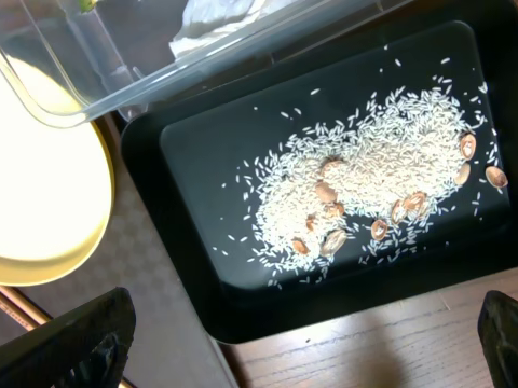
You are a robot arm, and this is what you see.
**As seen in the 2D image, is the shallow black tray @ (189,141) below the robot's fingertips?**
no

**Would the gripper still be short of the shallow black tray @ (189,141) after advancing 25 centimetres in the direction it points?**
no

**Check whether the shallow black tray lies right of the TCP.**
no

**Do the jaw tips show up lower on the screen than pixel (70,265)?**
yes

